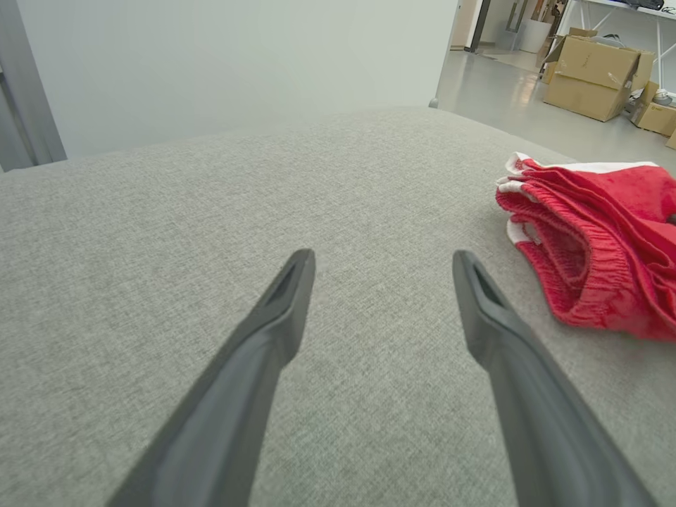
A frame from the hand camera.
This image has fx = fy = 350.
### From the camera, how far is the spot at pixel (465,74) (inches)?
That's 109 in.

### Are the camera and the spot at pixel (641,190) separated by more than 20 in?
No

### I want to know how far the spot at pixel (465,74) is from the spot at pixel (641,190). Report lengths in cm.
305 cm

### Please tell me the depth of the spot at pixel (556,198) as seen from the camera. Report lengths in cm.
Estimated at 20 cm.

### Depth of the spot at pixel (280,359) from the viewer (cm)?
8 cm from the camera.

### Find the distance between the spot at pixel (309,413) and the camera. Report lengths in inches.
Around 5 in.

